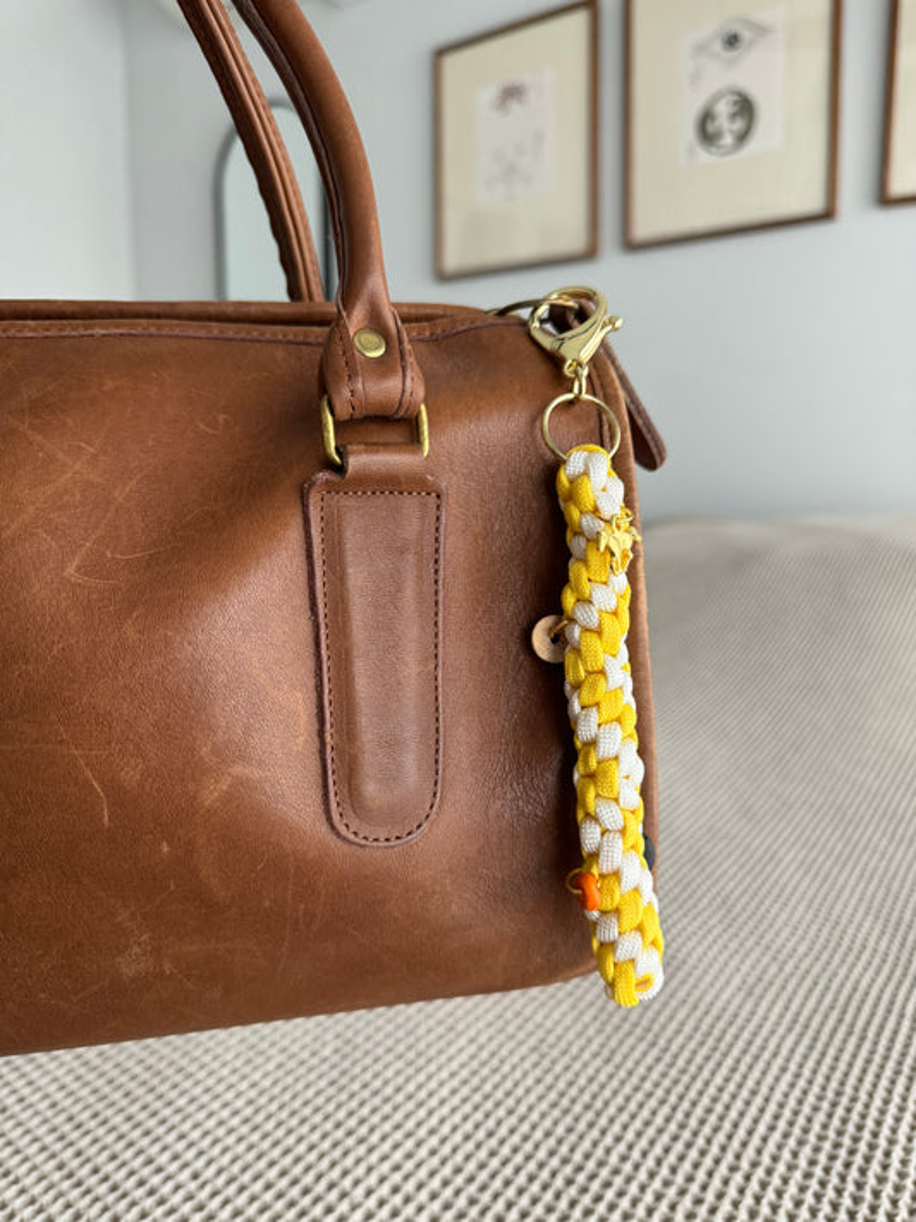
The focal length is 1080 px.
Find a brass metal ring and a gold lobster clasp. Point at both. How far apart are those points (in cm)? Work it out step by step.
Brass metal ring: pixel (332, 432), depth ≈ 32.1 cm
Gold lobster clasp: pixel (576, 336), depth ≈ 34.7 cm
Offset in the image plane ≈ 8.3 cm
Depth offset = 34.7 - 32.1 = 2.6 cm
Total distance = √(offset in the image plane² + depth offset²) = √(8.3² + 2.6²) = 8.7 cm
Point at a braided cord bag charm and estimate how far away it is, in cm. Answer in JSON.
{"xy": [602, 671], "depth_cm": 33.2}
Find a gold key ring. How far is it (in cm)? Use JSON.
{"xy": [580, 401], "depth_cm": 35.0}
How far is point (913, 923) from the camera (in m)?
0.431
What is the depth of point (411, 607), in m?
0.333
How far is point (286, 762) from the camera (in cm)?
32.5
